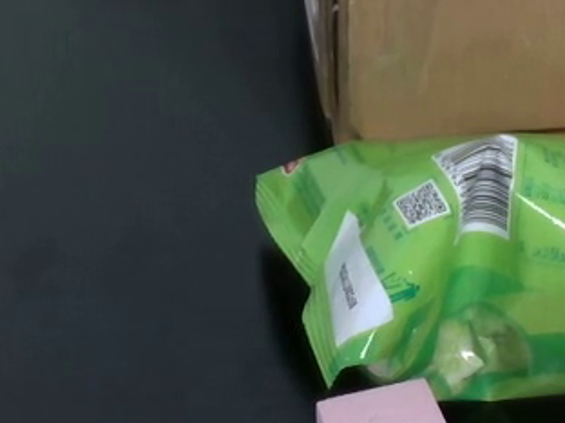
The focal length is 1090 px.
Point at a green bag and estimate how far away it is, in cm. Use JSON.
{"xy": [536, 263], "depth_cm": 33.8}
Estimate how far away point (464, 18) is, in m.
0.378
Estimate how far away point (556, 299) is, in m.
0.339
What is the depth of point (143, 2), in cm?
57.1
